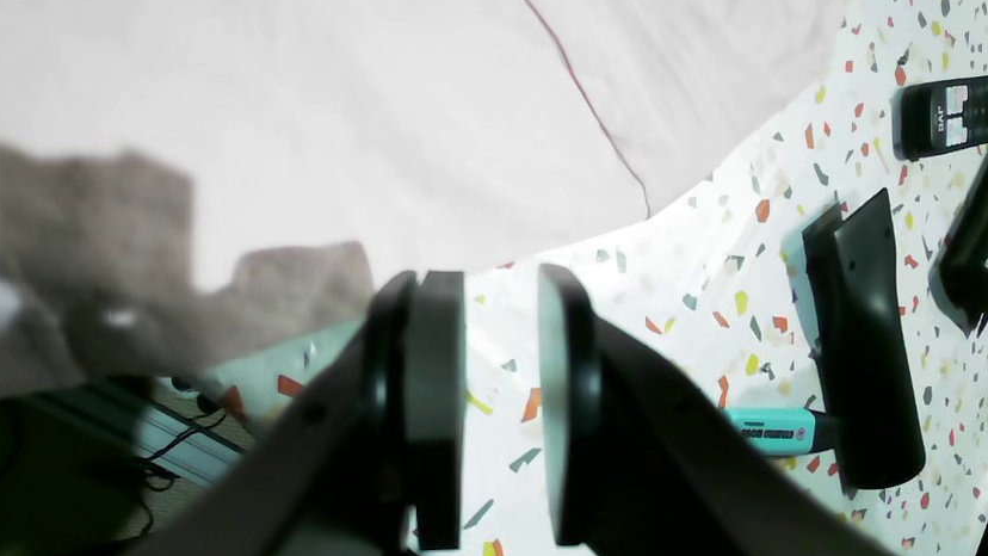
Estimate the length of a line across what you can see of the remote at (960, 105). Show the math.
Physical size ~ 4.3 cm
Edge pixels: (957, 79), (966, 147)
Size in the image = sqrt((966 - 957)**2 + (147 - 79)**2) = 69 px
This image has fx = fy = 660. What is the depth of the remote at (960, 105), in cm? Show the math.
Depth = focal length * physical size / size in the image = 660 * 4.3 / 69 = 41.1 cm
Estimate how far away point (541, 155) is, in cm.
26.2
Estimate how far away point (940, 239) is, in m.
0.456
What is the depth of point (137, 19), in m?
0.180
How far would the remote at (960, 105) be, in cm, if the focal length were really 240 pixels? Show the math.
Depth = focal length * physical size / size in the image = 240 * 4.3 / 69 = 15.0 cm
